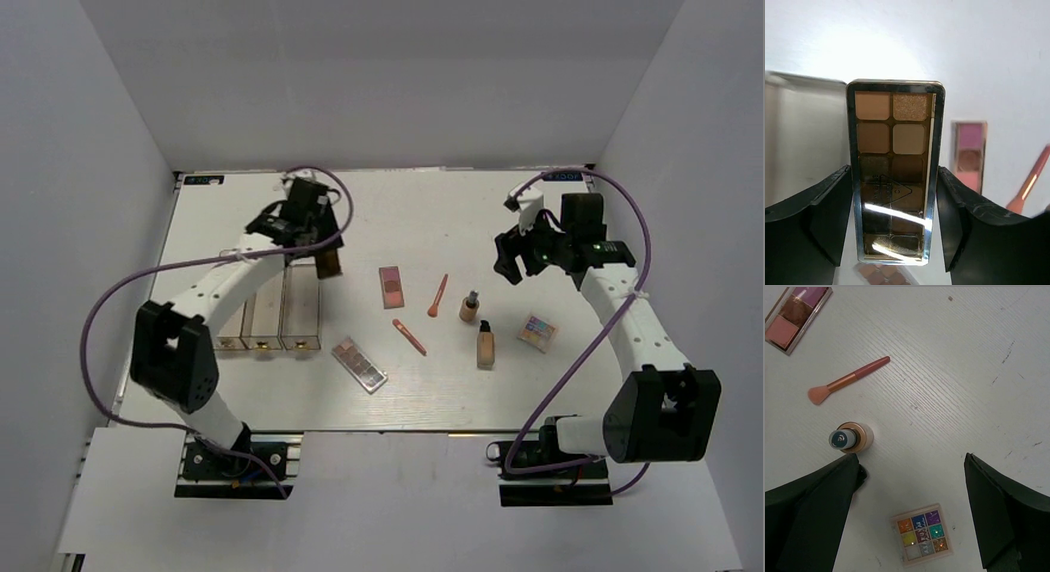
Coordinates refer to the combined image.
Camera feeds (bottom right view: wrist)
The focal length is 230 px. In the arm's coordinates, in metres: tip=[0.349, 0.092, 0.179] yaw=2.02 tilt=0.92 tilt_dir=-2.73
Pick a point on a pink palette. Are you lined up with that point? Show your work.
Pink palette: pixel (794, 315)
Where the gripper would land if lowered vertically: (909, 449)
Error right in the picture ≈ -0.153 m
Error up in the picture ≈ 0.175 m
Picture right, in the arm's axes = (cos(yaw), sin(yaw)) = (cos(2.02), sin(2.02)) = (-0.434, 0.901)
Picture up, in the arm's axes = (-sin(yaw), cos(yaw)) = (-0.901, -0.434)
Move = error right · picture right + error up · picture up = -0.153 · (-0.434, 0.901) + 0.175 · (-0.901, -0.434) = (-0.091, -0.214) m
Target = tip + move = (0.349, 0.092) + (-0.091, -0.214) = (0.258, -0.122) m
Length of the move = √((-0.091)² + (-0.214)²) = 0.233 m
Lined up (within 0.02 m)? 0.233 ≥ 0.02, so no
